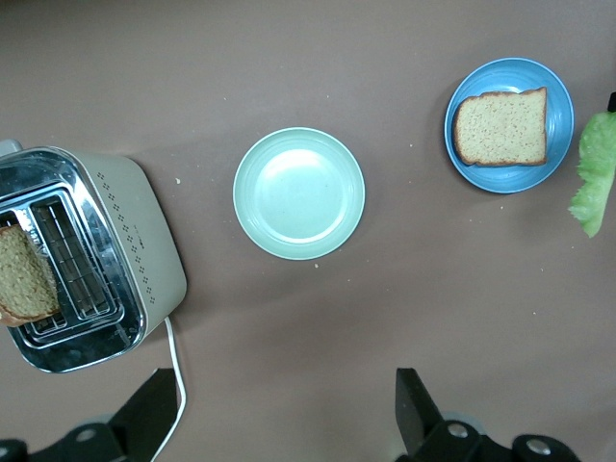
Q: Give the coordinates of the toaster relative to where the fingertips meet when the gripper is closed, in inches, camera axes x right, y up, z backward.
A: (-9.1, 3.5, -9.3)
